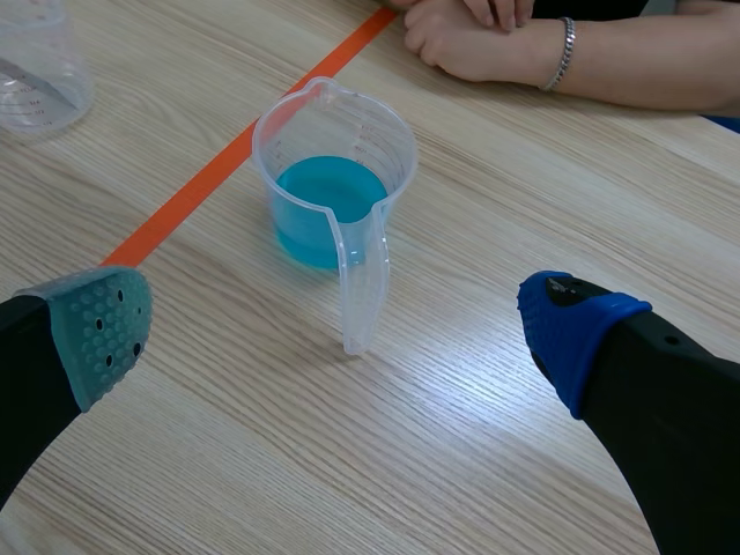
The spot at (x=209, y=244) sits 12.3 inches from the camera.
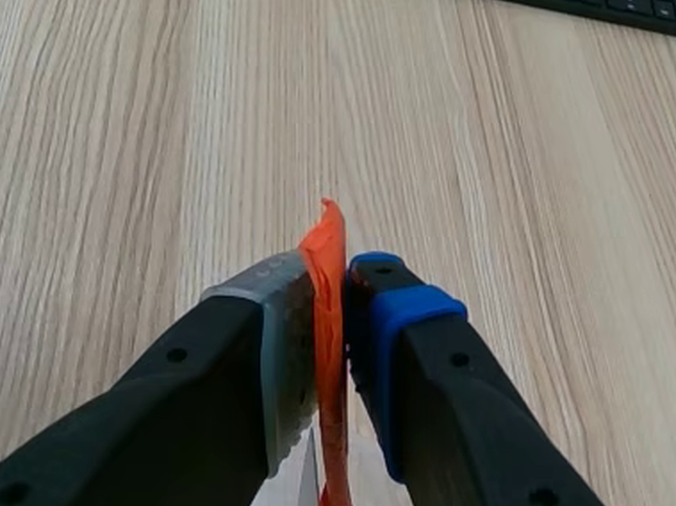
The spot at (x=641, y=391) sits 12.7 inches from the camera.
